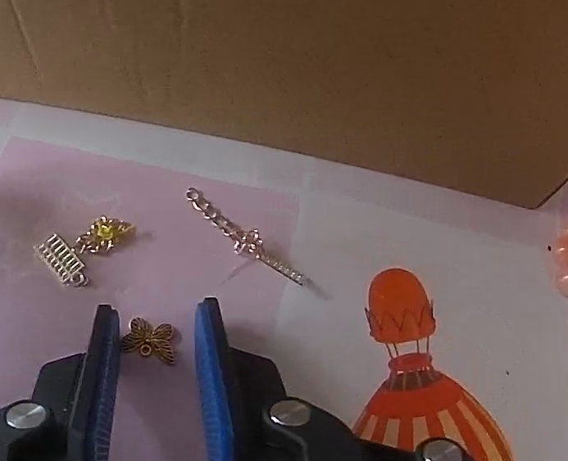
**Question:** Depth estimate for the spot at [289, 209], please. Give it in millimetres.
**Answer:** 151 millimetres

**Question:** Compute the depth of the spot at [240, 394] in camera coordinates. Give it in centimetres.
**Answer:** 9.0 centimetres

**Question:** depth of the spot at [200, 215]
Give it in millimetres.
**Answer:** 145 millimetres

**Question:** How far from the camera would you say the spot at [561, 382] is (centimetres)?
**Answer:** 14.1 centimetres

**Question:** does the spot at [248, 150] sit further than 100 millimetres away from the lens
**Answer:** Yep

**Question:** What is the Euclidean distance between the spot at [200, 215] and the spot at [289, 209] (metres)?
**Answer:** 0.027 metres

